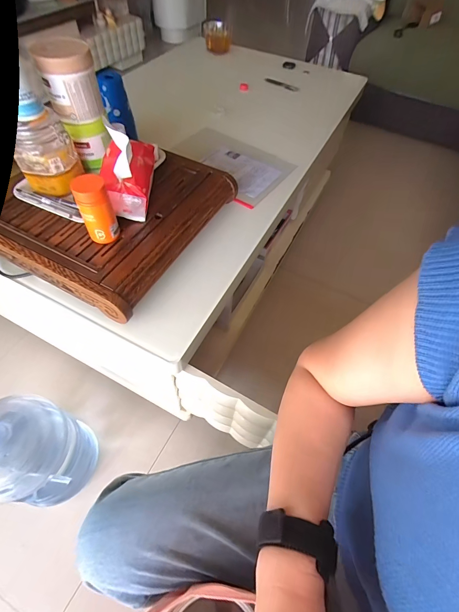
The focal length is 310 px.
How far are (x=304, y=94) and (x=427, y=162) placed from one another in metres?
0.792

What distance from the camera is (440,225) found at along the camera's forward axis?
4.941 ft

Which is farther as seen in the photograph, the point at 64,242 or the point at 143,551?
the point at 64,242

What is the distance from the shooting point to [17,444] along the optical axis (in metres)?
0.592

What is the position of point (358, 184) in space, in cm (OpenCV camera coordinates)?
(63.3, -59.6, 151.9)

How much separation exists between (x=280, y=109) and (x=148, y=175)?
906 millimetres

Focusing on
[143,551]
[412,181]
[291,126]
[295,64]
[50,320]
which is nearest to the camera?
[143,551]

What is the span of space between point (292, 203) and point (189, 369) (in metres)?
0.844

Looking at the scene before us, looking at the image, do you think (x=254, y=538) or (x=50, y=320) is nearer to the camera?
(x=254, y=538)

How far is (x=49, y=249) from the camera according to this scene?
0.536m

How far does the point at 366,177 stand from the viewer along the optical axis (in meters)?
1.521

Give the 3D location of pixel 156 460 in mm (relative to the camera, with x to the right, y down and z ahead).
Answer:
(-194, 408, 820)

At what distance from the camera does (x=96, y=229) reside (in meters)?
0.523

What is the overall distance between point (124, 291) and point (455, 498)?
1.521ft

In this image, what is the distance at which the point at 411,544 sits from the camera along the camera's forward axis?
0.195 m

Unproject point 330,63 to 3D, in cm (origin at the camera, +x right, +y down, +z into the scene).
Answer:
(58.7, -140.8, 179.8)

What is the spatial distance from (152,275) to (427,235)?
1508 millimetres

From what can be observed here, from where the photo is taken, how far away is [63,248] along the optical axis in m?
0.543

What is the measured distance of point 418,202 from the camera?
5.020 feet

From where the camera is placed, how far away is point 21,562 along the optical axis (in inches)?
27.13

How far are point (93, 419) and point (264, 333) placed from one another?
22.35 inches

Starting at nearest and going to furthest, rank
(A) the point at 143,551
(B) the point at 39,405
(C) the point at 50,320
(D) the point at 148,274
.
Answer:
(A) the point at 143,551 < (D) the point at 148,274 < (B) the point at 39,405 < (C) the point at 50,320

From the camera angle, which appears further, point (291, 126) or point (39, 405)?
point (291, 126)
